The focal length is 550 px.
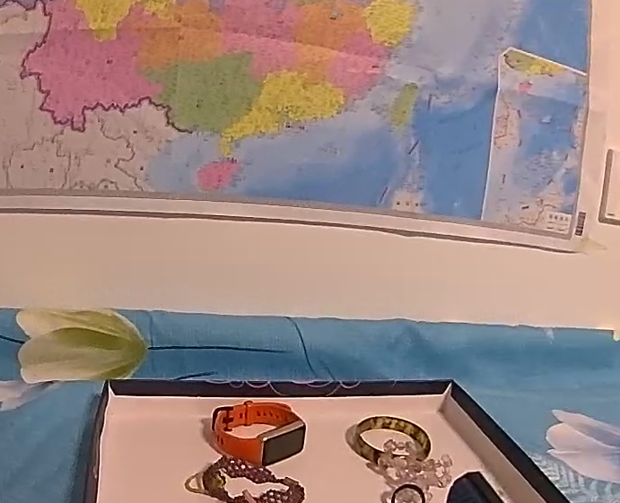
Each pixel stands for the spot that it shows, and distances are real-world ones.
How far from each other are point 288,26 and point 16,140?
26.5 centimetres

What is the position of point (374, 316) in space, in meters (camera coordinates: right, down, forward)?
(0.067, 0.065, 0.564)

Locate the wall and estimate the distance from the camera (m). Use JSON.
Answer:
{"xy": [176, 263], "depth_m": 0.502}

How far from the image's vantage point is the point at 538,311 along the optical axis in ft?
2.03

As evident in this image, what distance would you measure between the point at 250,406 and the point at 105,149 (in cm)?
25.8

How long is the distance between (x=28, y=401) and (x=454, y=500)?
15.03 inches

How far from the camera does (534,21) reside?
537mm

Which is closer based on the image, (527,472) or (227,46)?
(527,472)

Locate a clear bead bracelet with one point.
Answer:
(415, 463)

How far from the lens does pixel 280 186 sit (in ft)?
1.68

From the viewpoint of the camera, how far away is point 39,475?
0.987 feet

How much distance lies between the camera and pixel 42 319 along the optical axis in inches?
18.26

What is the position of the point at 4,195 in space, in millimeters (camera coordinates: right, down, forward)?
(-274, -59, 448)

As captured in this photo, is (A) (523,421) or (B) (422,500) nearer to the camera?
(B) (422,500)

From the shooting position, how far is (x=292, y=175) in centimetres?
51.2

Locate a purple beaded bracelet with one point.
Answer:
(251, 483)

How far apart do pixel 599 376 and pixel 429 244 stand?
0.964 ft

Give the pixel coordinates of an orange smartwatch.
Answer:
(258, 431)

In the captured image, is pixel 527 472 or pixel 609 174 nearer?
pixel 527 472

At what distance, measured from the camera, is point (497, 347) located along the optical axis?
587 millimetres

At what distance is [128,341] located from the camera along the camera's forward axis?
483 mm
